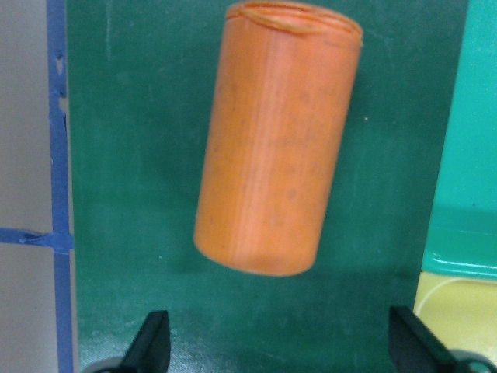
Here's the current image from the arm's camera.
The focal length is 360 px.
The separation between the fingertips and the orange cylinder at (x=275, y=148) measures 8.4 centimeters.
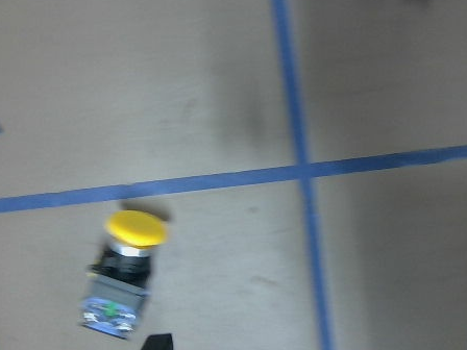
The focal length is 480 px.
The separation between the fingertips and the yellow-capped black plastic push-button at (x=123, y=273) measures 20.6 centimeters.
